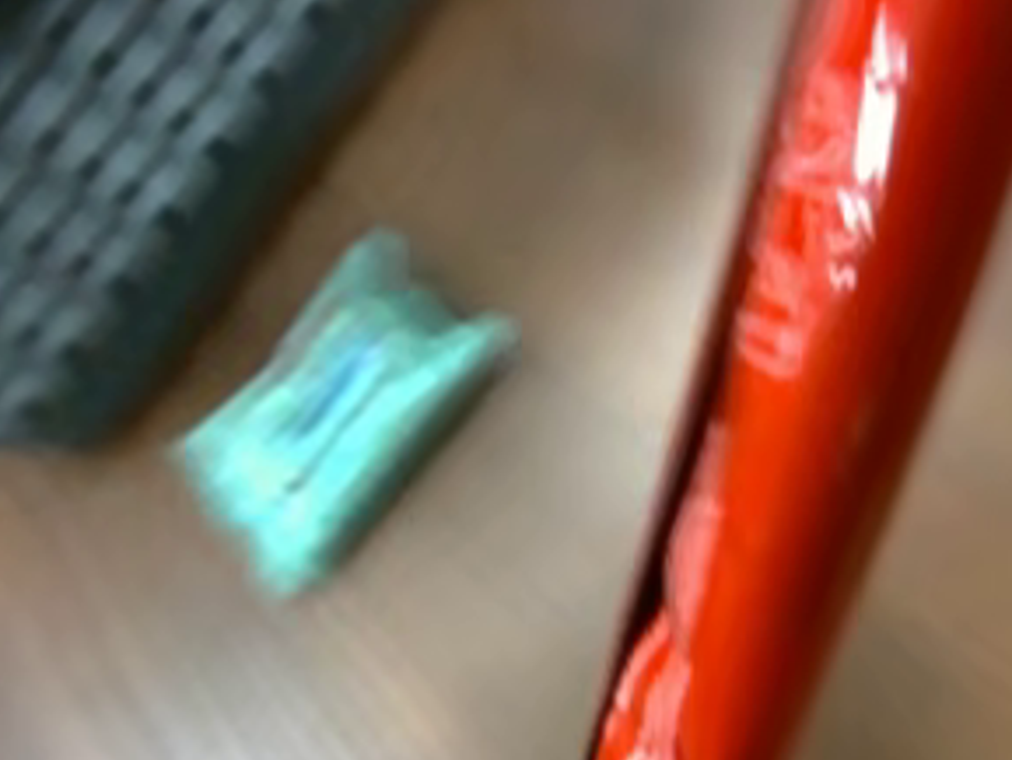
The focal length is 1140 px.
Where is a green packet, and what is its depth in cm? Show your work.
Pixel: (302, 453)
Edge pixels: (235, 529), (438, 298)
Apparent size = √((438 - 235)² + (529 - 298)²) = 308 px
Actual size ≈ 12.5 cm
Depth = focal length × actual size / apparent size = 1140 × 12.5 / 308 = 46.3 cm
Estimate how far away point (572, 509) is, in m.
0.423
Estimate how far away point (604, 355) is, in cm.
43.8
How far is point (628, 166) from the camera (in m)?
0.460
